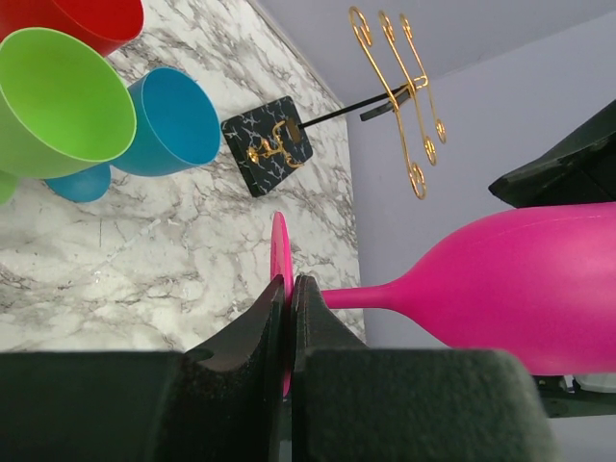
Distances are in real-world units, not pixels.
Going straight from pixel (x=236, y=108) to pixel (x=43, y=259) covers 16.4 inches.
By my estimate, pixel (x=183, y=204) is 20.2 inches from the camera.
A string stretched from pixel (x=48, y=393) to pixel (x=315, y=102) would measure 39.9 inches.
The camera depth at pixel (x=168, y=163) is 12.1 inches.
Pixel (x=166, y=288) and pixel (x=183, y=204) are 4.7 inches apart.
Pixel (x=236, y=108) and pixel (x=48, y=393) differ in depth, and the closer of them is pixel (x=48, y=393).
Between pixel (x=43, y=259) and pixel (x=166, y=288), the more distant from the lens is pixel (x=166, y=288).
